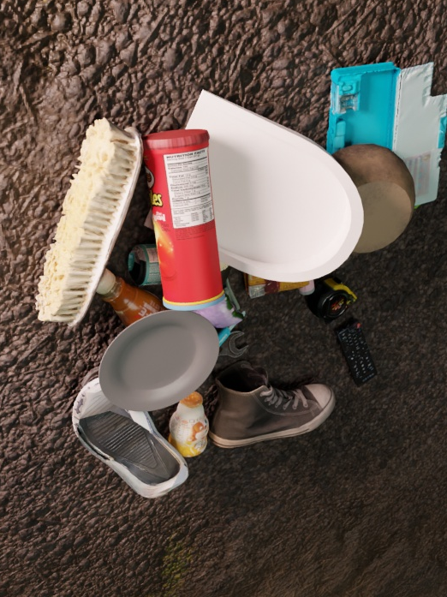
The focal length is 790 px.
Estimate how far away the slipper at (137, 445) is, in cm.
119.1
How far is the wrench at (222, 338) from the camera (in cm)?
119.5
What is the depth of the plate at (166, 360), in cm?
109.8
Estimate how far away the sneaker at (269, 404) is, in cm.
129.2
